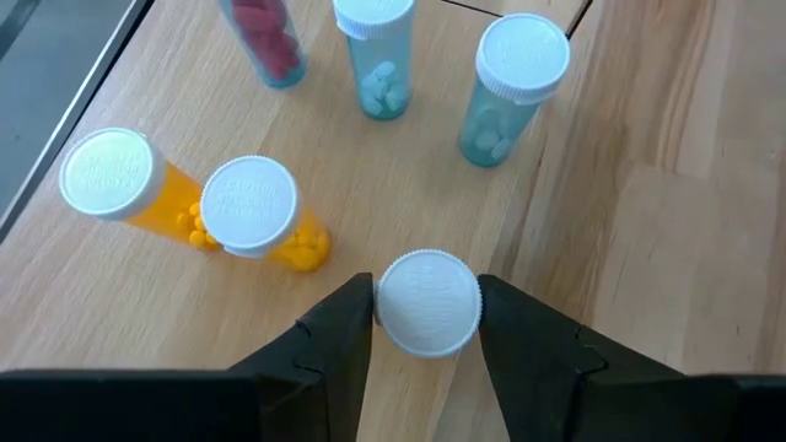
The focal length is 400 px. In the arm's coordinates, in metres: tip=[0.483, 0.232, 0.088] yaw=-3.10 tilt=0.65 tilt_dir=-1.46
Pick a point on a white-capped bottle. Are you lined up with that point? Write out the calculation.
White-capped bottle: pixel (426, 302)
Spot straight below the gripper: (432, 293)
Error right in the image ≈ -0.002 m
Error up in the image ≈ -0.004 m
Image right, in the arm's axes = (cos(yaw), sin(yaw)) = (cos(-3.10), sin(-3.10)) = (-0.999, -0.042)
Image up, in the arm's axes = (-sin(yaw), cos(yaw)) = (0.042, -0.999)
Move = error right · image right + error up · image up = -0.002 · (-0.999, -0.042) + (-0.004) · (0.042, -0.999) = (0.002, 0.004) m
Target = tip + move = (0.483, 0.232) + (0.002, 0.004) = (0.485, 0.236) m
Length of the move = √(0.002² + 0.004²) = 0.004 m
Lined up (within 0.02 m)? 0.004 < 0.02, so yes
